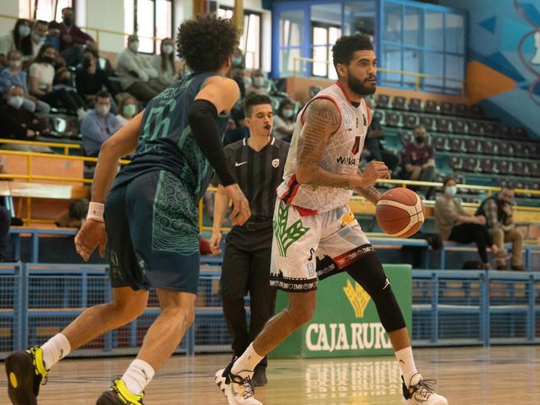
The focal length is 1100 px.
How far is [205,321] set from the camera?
12.5 metres

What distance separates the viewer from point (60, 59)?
62.5 feet

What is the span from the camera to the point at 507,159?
29.3 meters

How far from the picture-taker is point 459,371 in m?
9.91

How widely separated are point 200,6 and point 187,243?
22.9m

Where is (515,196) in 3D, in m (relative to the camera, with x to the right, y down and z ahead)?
(5.89, -0.14, 26.29)

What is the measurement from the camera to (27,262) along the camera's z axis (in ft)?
41.7

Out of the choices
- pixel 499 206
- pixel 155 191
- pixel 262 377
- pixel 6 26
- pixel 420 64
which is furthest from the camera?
pixel 420 64

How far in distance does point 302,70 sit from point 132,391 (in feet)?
91.9

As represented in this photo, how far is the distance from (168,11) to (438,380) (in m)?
22.8

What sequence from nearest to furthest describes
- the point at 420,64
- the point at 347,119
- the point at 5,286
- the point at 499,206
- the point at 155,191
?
the point at 155,191 → the point at 347,119 → the point at 5,286 → the point at 499,206 → the point at 420,64

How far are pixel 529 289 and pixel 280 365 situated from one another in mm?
5898

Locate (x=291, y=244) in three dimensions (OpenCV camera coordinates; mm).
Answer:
(123, 236, 6245)

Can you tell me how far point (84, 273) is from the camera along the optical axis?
37.4 feet

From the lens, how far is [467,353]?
13.1 m

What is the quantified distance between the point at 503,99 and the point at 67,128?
17.9 meters

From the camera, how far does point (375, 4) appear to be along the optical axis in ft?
108

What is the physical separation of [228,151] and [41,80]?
1089 cm

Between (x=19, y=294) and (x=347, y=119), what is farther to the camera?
(x=19, y=294)

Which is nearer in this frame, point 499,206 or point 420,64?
point 499,206

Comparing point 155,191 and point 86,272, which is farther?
point 86,272

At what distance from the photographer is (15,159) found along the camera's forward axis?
14.8 m

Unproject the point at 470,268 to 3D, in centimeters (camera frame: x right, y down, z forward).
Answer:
(308, 102, 1684)
